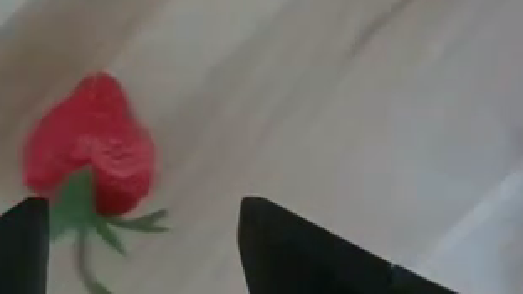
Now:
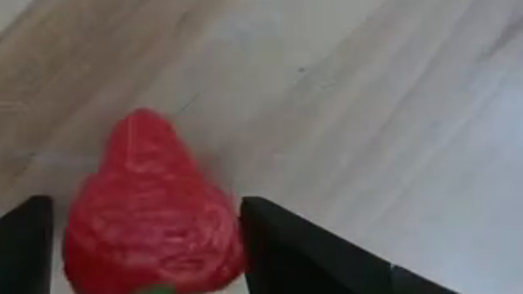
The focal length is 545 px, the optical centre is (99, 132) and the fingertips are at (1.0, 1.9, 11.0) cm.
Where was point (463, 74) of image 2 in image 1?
[329, 70]
